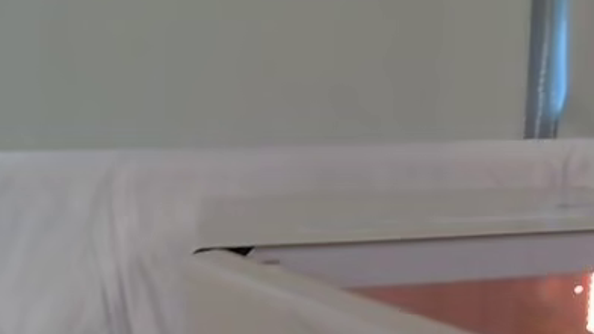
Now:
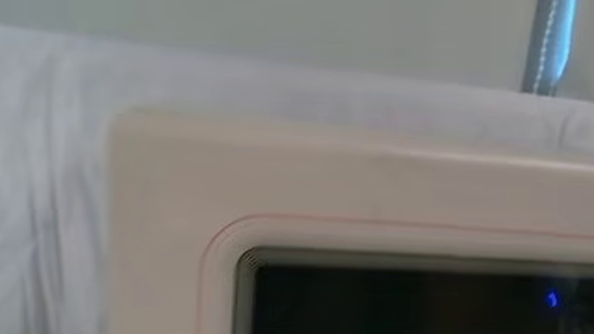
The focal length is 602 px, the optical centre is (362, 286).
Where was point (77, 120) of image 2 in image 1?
[136, 220]
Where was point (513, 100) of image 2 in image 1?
[513, 148]
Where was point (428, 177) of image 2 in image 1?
[436, 270]
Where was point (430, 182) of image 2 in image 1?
[437, 273]
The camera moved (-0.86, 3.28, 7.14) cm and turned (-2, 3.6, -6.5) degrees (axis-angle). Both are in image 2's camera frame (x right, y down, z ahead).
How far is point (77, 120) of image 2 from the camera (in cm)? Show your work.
Match in image 1: (136, 220)
Lens distortion: small
Corrected for the turn = (136, 220) rotated by (2, -3.6, 6.5) degrees = (101, 169)
Disparity in y = 169 - 120 = 49 px
Pixels from centre = 169 - 286 = -117 px
Depth = (focal length * move down - pixels from centre * move ahead) / disparity = (602 * 3.28 - (-117) * 7.14) / 49 = (1974.56 - (-835.38)) / 49 = 2809.94 / 49 = 57.3 cm
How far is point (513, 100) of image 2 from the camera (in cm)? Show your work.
Match in image 1: (513, 148)
Lens distortion: small
Corrected for the turn = (513, 148) rotated by (2, -3.6, 6.5) degrees = (490, 144)
Disparity in y = 144 - 100 = 44 px
Pixels from centre = 144 - 286 = -142 px
Depth = (focal length * move down - pixels from centre * move ahead) / disparity = (602 * 3.28 - (-142) * 7.14) / 44 = (1974.56 - (-1013.88)) / 44 = 2988.44 / 44 = 67.9 cm
